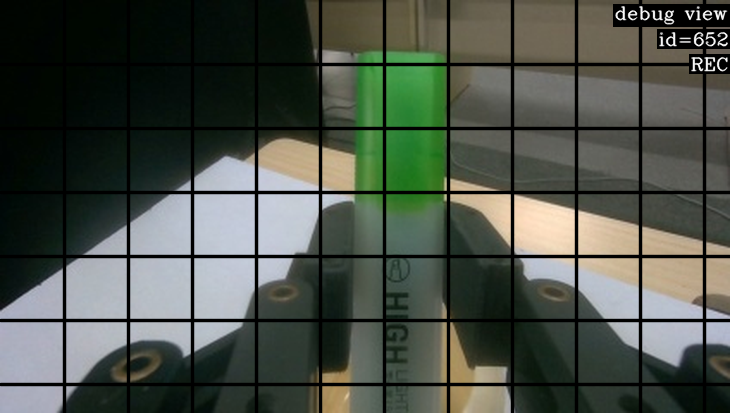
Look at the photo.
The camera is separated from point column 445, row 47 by 154.9 cm.
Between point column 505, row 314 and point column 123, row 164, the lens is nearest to point column 505, row 314.
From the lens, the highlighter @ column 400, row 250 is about 8.0 cm away.
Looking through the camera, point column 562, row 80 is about 211.3 cm away.
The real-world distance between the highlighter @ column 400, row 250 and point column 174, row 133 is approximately 105.2 cm.
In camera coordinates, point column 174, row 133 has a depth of 98.0 cm.
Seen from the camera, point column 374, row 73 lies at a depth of 8.2 cm.
